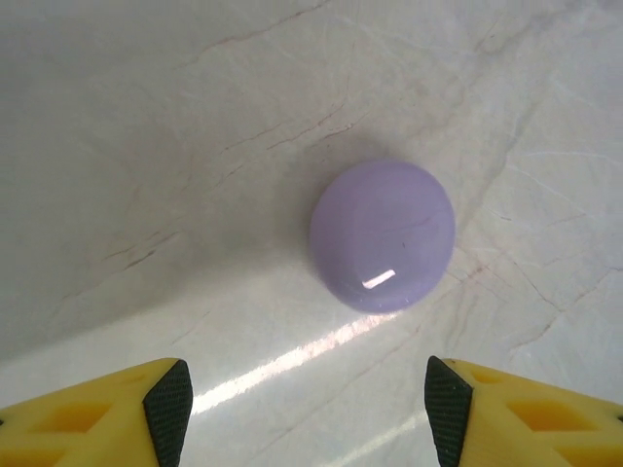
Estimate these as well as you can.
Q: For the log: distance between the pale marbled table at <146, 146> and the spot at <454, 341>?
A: That's roughly 0.136 meters.
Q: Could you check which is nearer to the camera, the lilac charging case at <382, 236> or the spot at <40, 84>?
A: The nearer one is the spot at <40, 84>.
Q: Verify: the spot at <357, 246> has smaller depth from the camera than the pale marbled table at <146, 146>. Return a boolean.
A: False
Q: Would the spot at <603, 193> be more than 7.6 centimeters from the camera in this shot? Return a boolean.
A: True
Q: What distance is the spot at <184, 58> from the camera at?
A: Maybe 0.105 meters.
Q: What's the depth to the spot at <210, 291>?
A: It's about 0.118 meters away.
